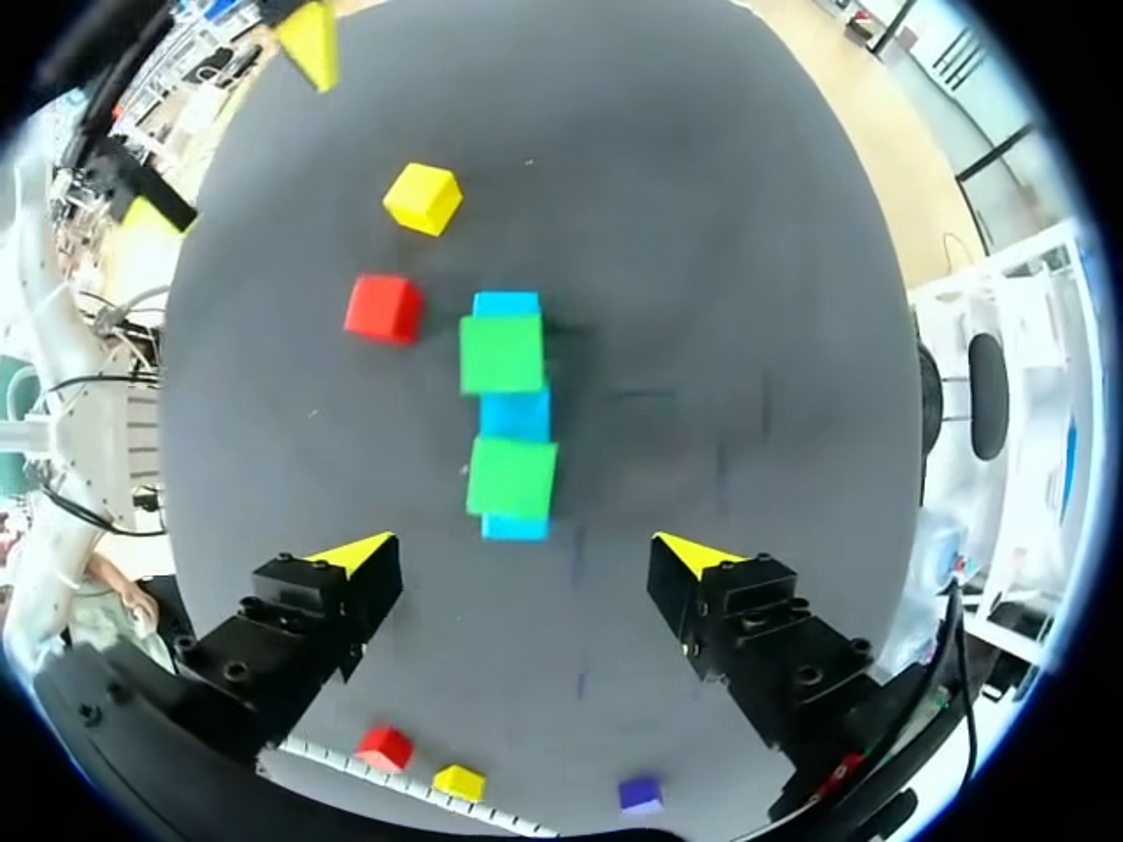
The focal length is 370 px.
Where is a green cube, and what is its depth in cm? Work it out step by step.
Location: (509, 472)
Edges: (468, 475), (550, 482)
Apparent span = √((550 − 468)² + (482 − 475)²) = 82 px
True span ≈ 3.1 cm
Distance from the camera = focal length × true span ÷ apparent span = 370 × 3.1 ÷ 82 = 14.0 cm
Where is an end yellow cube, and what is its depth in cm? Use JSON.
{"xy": [423, 200], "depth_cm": 17.1}
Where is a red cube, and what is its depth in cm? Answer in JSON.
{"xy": [383, 311], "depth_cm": 17.0}
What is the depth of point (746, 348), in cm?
18.8
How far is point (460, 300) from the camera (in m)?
0.198
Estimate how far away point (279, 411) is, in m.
0.202
